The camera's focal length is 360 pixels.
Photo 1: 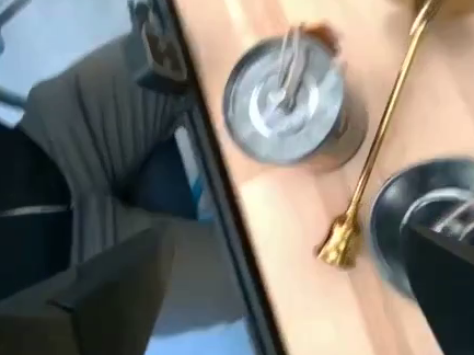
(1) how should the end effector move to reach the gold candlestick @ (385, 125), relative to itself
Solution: Head 76 mm right, 4 mm up and 143 mm forward.
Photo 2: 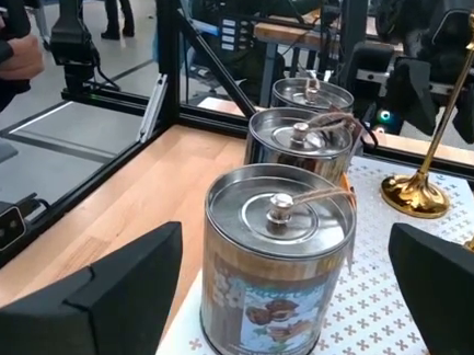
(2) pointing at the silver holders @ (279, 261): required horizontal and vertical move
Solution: It needs 1 mm left and 30 mm down.
